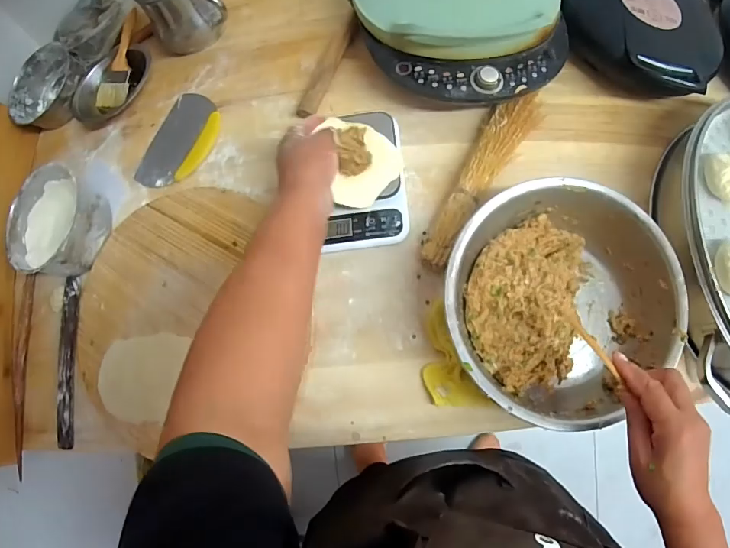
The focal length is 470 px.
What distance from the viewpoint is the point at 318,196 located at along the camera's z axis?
432mm

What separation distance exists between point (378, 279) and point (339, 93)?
0.275 metres

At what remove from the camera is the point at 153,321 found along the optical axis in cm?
58.7

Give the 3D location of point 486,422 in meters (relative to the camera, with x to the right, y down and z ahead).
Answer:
(0.141, 0.172, 0.514)

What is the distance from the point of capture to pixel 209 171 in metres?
0.633

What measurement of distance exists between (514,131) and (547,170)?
0.067 meters

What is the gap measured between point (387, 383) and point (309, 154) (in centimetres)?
27.2

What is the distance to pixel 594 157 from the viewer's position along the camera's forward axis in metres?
0.576

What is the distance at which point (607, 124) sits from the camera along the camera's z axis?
0.585 metres

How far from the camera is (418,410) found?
1.715 feet

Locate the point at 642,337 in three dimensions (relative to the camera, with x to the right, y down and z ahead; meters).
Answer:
(0.321, 0.066, 0.474)

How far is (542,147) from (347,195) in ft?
0.876

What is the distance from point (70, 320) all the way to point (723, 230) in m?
0.887

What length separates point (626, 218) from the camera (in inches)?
18.52

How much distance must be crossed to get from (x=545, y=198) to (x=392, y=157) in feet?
0.627

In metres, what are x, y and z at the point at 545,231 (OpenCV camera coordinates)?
(0.216, -0.056, 0.541)

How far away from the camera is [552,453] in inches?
50.62

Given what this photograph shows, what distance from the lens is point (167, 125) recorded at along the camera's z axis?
26.27 inches
